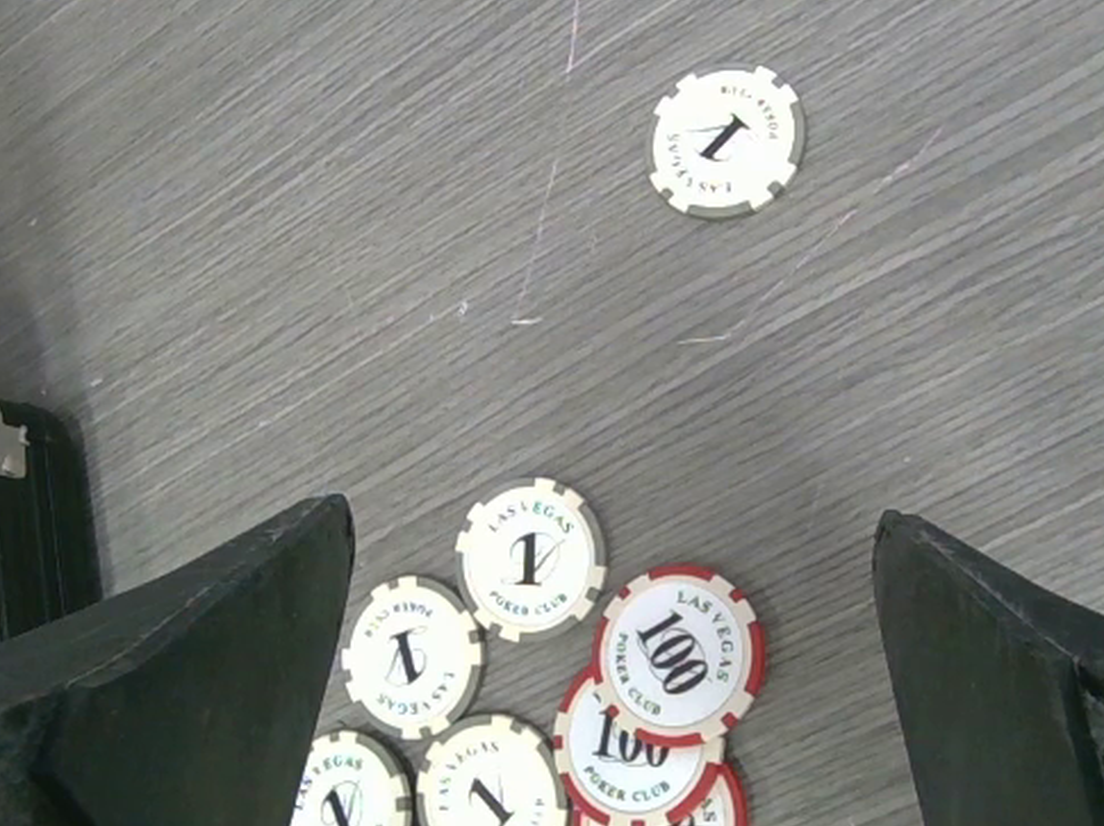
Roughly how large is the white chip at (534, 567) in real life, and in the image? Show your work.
Real span ≈ 3.7 cm
Endpoints: (507, 487), (555, 630)
Span in the image = √((555 − 507)² + (630 − 487)²) = 151 px
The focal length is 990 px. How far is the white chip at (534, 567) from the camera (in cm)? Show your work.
Distance = focal length × real span / span in the image = 990 × 3.7 / 151 = 24.3 cm
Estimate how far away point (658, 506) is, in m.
0.234
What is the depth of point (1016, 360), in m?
0.212
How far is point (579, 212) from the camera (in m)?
0.252
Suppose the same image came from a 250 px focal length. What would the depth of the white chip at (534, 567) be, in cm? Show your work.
Distance = focal length × real span / span in the image = 250 × 3.7 / 151 = 6.1 cm
